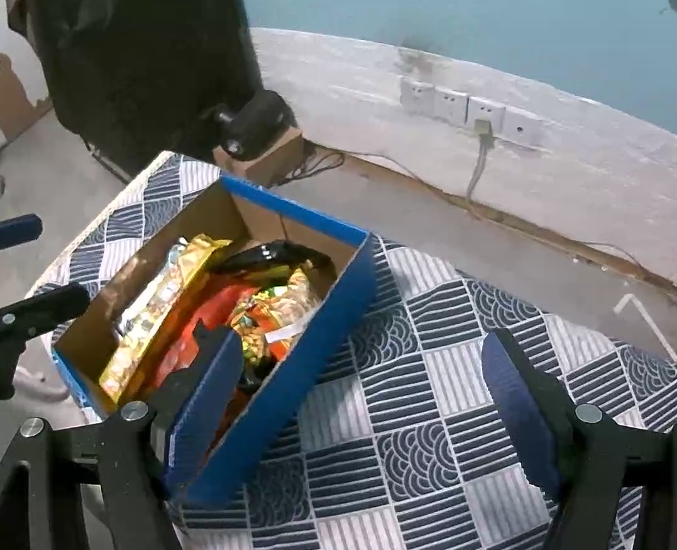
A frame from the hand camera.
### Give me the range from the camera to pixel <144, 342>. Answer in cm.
The depth is 36 centimetres.

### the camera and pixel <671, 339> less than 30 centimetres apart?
no

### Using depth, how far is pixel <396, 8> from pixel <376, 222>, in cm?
That's roughly 55 centimetres.

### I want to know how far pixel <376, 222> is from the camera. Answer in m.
It's 1.03 metres away.

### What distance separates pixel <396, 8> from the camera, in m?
Roughly 0.68 metres.

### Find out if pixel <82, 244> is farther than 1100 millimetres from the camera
no

